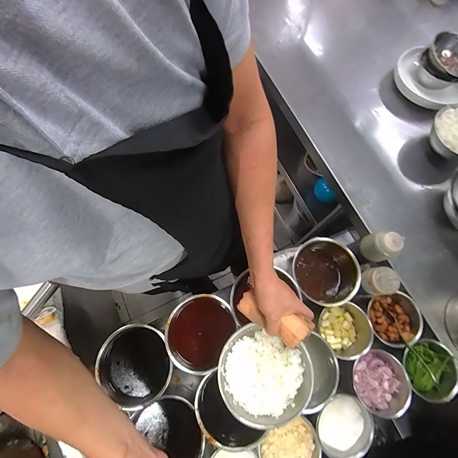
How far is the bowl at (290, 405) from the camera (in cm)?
48.1
